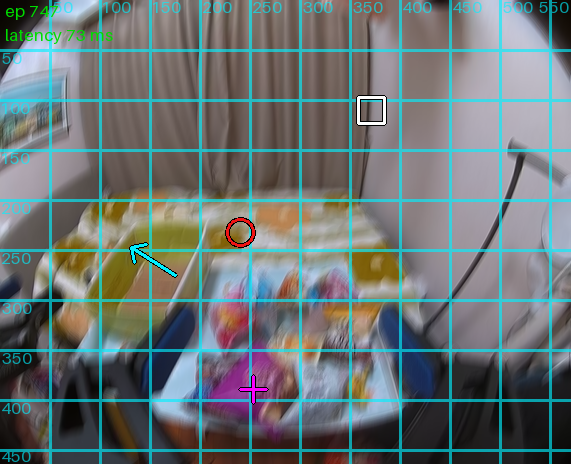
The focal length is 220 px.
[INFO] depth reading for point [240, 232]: 1046 mm.
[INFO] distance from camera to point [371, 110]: 1172 mm.
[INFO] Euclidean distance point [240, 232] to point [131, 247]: 578 mm.
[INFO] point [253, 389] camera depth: 244 mm.
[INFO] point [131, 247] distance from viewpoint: 520 mm.
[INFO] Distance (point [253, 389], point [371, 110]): 1545 mm.
